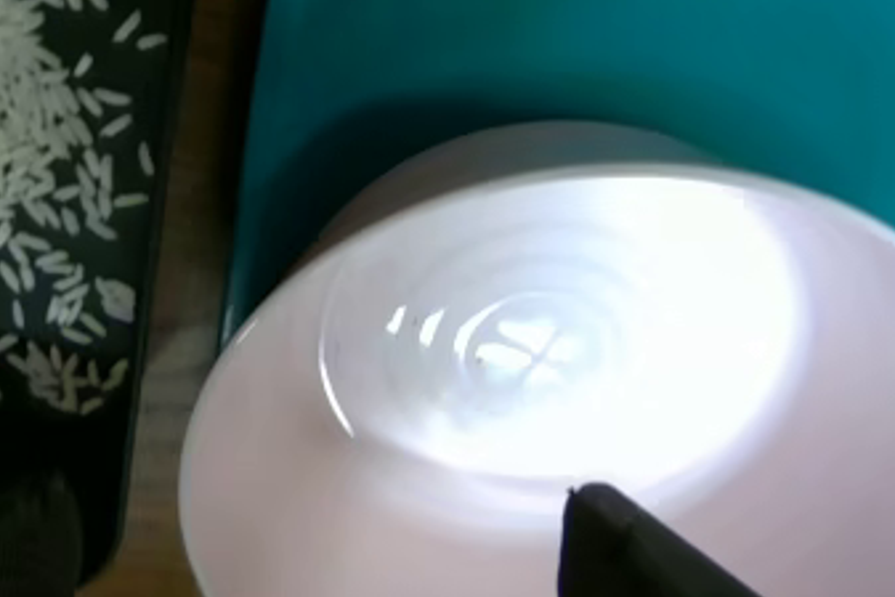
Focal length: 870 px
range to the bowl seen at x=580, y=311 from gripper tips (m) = 0.084
